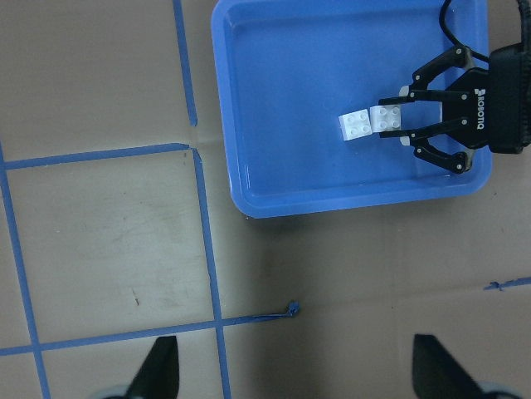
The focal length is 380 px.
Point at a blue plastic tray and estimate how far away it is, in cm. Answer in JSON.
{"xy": [301, 62], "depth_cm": 48.7}
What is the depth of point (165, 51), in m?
0.473
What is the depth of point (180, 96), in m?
0.481
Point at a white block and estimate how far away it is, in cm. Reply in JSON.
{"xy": [354, 124], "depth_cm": 48.2}
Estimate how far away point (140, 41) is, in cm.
47.0
